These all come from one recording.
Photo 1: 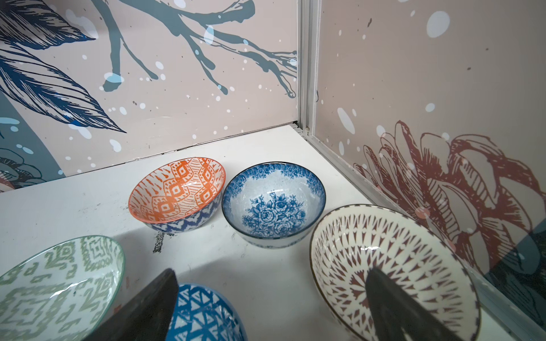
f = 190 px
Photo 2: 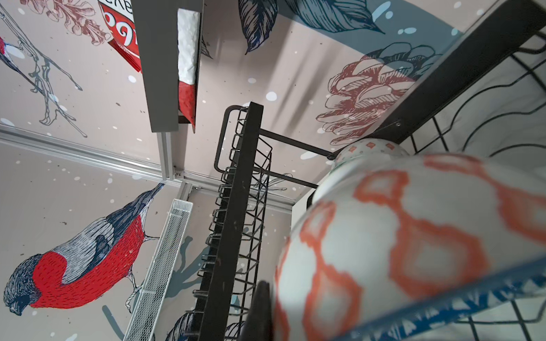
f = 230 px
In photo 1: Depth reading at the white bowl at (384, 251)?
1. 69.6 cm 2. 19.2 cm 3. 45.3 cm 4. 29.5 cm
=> 2
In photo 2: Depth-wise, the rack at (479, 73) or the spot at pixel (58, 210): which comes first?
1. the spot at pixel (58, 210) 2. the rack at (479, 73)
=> 2
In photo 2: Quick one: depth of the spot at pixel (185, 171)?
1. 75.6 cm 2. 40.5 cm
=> 1
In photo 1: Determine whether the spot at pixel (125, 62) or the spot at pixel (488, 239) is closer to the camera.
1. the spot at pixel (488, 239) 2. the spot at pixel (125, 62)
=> 1
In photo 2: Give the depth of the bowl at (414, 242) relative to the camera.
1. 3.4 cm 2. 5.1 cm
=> 2
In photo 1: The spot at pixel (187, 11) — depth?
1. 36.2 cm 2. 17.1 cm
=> 1
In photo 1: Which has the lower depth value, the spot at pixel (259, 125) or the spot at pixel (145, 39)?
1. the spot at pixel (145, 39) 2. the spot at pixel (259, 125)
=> 1
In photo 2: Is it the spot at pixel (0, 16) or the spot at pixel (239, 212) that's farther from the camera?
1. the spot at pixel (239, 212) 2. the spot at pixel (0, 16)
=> 2
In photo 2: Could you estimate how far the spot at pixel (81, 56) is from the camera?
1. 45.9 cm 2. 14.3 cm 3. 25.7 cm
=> 1
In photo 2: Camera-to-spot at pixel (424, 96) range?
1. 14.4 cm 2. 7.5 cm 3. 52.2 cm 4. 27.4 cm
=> 4
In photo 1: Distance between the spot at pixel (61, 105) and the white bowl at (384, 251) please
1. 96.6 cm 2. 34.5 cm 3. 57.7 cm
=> 3
